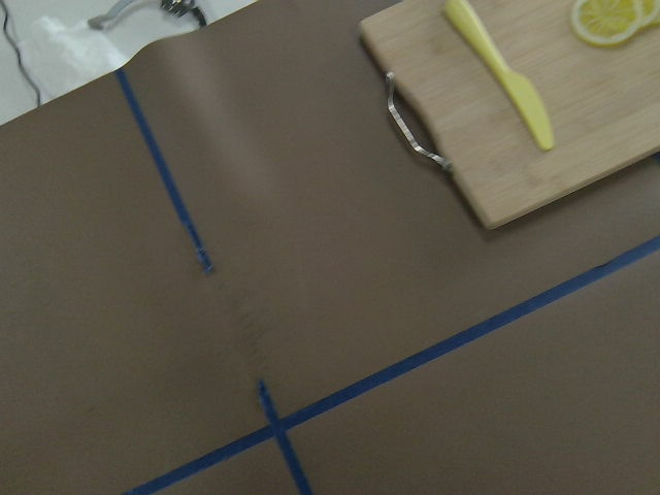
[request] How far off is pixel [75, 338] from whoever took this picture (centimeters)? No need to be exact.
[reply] About 43 centimeters
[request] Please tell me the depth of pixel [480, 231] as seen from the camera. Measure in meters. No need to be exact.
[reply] About 0.41 meters
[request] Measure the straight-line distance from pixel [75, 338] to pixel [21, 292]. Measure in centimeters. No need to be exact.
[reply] About 8 centimeters
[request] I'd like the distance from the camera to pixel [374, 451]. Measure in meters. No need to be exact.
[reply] About 0.38 meters
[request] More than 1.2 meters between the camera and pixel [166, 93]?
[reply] No
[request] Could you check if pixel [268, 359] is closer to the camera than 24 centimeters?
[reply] No
